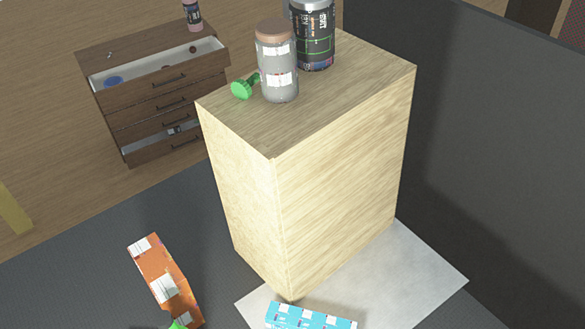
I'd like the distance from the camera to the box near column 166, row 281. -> 87.7cm
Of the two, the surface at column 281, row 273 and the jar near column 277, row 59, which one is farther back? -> the surface at column 281, row 273
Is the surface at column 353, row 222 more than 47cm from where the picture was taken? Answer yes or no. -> yes
